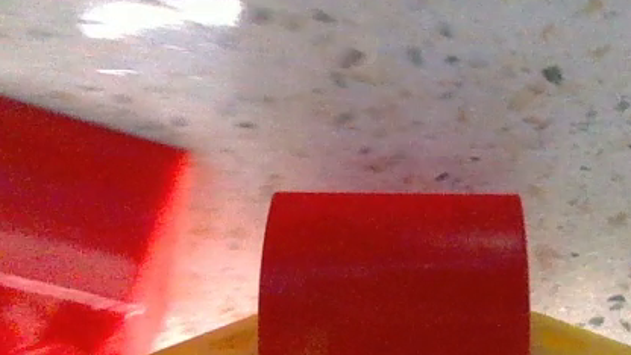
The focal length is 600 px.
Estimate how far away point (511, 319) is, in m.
0.07
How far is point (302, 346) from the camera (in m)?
0.07
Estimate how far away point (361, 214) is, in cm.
7.3
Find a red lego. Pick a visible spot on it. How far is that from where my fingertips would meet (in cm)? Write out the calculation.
Where the fingertips would meet: at (396, 343), depth: about 9.3 cm
Red lego: at (393, 329), depth: about 6.8 cm
Ahead = object depth - fingertip depth = 6.8 - 9.3 = -2.5 cm
Right of the fingertips: about -0.1 cm
Down from the fingertips: about -1.1 cm
Distance = sqrt(ahead^2 + right^2 + down^2) = sqrt((-2.5)^2 + (-0.1)^2 + (-1.1)^2) = 2.7 cm
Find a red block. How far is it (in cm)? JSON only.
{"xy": [49, 226], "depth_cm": 8.1}
